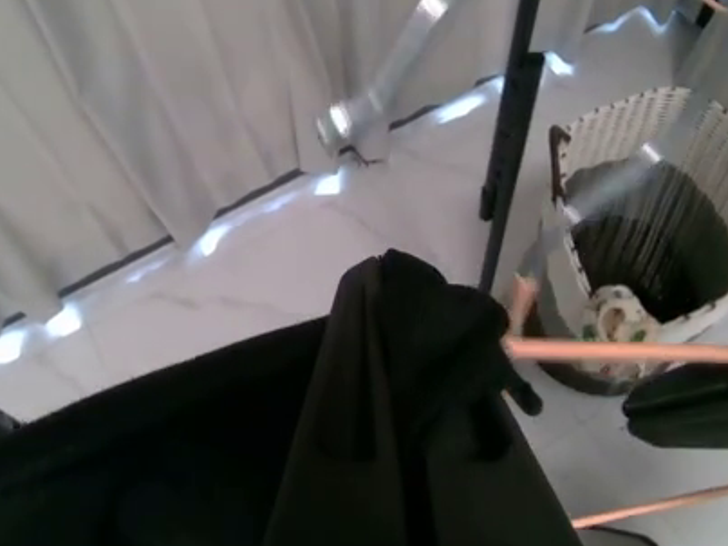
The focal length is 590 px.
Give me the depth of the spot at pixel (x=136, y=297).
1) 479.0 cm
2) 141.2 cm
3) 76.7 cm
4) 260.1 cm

2

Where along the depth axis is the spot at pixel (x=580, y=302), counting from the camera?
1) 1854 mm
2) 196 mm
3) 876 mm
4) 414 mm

3

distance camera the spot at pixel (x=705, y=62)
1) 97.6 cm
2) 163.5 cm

2

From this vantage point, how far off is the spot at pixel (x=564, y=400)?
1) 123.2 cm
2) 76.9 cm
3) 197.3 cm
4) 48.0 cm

1

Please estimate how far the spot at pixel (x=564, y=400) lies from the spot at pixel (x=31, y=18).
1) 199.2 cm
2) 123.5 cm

2

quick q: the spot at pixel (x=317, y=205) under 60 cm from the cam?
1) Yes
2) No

2

